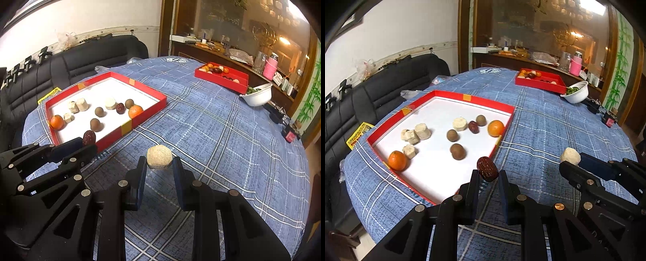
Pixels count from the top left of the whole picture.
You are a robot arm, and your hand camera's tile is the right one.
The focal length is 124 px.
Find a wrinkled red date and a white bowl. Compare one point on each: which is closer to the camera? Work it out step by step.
Wrinkled red date: at (487, 169), depth ≈ 12.1 cm
White bowl: at (578, 94), depth ≈ 34.7 cm
Compare the depths: 12.1 < 34.7
Closer: wrinkled red date
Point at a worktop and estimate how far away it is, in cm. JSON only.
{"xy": [545, 128], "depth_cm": 27.8}
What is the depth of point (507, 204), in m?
0.075
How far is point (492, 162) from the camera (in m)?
0.127
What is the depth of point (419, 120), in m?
0.274
